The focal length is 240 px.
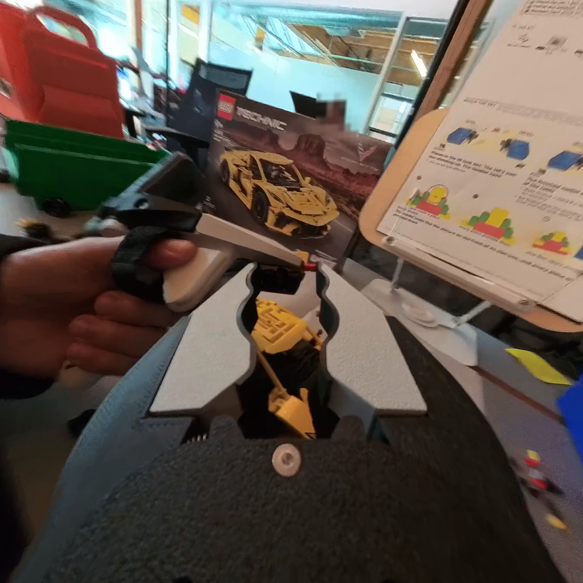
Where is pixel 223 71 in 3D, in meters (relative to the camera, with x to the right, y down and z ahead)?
(-0.304, -0.988, 1.100)

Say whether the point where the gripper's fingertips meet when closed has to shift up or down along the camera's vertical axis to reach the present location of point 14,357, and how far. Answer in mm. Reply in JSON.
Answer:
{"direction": "down", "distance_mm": 53}

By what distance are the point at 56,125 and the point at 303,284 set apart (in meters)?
0.951

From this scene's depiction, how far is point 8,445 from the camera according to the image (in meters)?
0.171

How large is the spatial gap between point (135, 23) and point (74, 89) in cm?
486.2

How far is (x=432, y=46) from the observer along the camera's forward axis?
3.098 meters

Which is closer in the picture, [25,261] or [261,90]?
[25,261]

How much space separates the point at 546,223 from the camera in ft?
1.060

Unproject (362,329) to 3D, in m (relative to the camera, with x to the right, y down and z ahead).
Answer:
(0.025, 0.014, 0.088)

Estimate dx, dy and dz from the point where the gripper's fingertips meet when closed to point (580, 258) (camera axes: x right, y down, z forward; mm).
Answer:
(363, -26, 154)

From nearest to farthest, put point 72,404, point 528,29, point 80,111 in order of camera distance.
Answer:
point 72,404 < point 528,29 < point 80,111

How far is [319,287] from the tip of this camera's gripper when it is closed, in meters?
0.033

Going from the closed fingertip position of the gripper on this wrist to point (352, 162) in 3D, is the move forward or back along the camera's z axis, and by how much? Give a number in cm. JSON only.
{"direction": "forward", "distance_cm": 29.2}

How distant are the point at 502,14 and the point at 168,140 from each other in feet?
12.133

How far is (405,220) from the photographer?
0.401 meters

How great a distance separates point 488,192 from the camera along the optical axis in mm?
355

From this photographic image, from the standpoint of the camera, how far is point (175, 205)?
14.7cm

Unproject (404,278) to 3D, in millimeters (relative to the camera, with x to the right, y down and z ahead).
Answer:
(1209, -138, 2609)

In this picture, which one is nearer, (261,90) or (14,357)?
(14,357)

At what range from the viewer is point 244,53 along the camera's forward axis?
4.373 meters

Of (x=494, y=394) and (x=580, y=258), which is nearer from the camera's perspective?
(x=580, y=258)

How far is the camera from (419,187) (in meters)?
0.397

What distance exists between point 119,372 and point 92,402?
0.092 metres

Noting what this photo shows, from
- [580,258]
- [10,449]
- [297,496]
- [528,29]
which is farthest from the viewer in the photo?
[528,29]

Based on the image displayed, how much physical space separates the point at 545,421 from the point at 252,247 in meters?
0.481

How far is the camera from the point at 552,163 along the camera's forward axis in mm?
326

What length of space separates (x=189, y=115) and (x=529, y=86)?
4.460 ft
